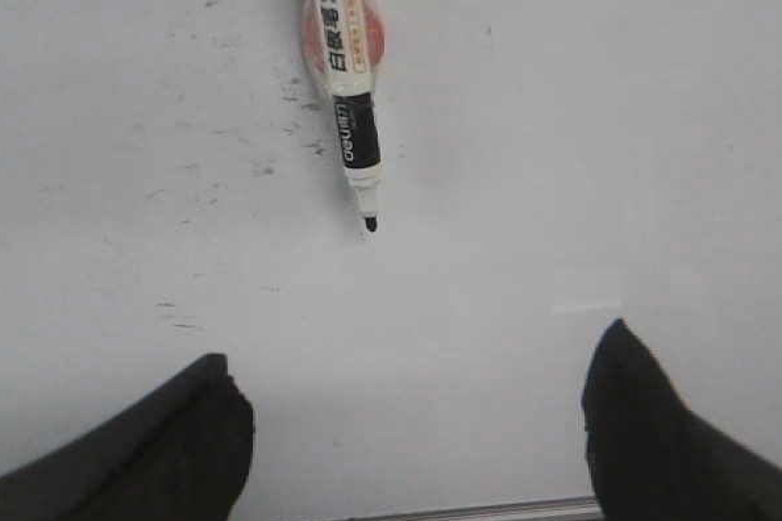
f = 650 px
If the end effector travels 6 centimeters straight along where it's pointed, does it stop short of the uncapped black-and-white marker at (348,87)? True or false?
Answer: true
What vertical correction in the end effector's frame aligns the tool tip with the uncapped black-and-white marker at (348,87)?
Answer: 4.8 centimeters up
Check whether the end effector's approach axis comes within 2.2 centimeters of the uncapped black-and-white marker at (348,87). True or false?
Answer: false
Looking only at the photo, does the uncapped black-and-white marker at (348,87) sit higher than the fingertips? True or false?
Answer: true
